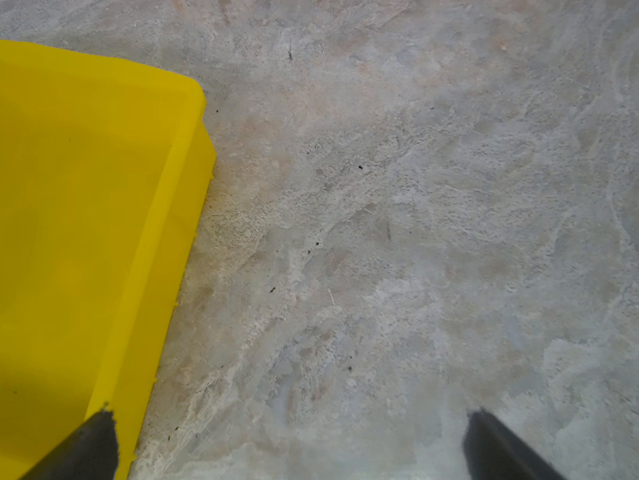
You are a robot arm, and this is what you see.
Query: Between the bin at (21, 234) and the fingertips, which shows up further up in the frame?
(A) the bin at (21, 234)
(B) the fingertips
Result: (A)
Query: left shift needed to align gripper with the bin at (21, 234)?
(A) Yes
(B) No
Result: (A)
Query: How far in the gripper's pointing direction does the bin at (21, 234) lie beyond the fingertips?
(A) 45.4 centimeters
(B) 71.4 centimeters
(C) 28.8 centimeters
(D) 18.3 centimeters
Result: (D)
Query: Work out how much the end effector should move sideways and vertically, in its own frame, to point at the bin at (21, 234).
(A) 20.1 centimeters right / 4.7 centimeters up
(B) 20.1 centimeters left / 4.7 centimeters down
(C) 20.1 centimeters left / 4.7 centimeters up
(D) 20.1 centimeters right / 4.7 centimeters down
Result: (B)
